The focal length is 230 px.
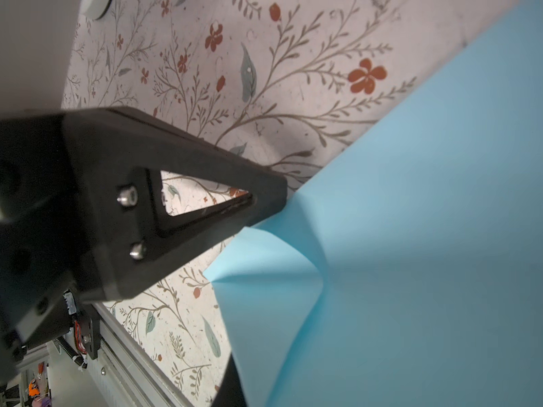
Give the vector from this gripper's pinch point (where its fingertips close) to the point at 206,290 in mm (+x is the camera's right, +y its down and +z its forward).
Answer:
(-43, 14, 78)

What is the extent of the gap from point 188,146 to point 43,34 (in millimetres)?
60

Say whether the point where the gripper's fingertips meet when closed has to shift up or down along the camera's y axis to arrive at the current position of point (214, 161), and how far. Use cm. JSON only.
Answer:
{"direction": "up", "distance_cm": 6.3}

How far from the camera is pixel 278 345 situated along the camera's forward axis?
0.262 ft

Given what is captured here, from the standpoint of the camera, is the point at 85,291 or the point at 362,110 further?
the point at 362,110

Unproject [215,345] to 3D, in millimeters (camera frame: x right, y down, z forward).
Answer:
(-43, 102, 173)

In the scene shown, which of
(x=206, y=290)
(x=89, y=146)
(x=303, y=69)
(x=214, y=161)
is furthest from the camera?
(x=206, y=290)

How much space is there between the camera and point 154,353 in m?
0.231

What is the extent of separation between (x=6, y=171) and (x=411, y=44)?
130 mm

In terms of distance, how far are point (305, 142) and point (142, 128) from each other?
7.5 centimetres

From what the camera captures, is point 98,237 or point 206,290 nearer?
point 98,237

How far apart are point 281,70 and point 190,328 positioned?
19.4cm

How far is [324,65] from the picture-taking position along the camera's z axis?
108 mm

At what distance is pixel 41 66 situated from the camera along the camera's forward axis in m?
0.077

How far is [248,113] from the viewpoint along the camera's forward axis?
0.445ft

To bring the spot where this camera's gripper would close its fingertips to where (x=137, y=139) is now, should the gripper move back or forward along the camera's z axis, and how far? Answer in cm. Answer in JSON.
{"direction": "back", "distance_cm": 2.5}

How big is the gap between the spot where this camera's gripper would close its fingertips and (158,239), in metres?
0.054

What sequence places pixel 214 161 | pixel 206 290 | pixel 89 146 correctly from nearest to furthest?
pixel 89 146, pixel 214 161, pixel 206 290

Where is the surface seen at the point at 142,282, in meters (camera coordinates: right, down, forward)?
(-0.051, 0.029, 0.087)

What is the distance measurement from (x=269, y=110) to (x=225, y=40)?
5.8cm

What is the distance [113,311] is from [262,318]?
0.963 ft

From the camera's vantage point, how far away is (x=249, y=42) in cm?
13.0

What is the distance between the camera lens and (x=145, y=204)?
86 millimetres

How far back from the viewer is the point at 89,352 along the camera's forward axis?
0.325 metres

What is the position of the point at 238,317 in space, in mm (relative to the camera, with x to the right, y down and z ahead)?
(-15, 46, 99)

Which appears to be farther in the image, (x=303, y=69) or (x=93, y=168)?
(x=303, y=69)

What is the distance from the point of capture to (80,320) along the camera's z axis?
33.4cm
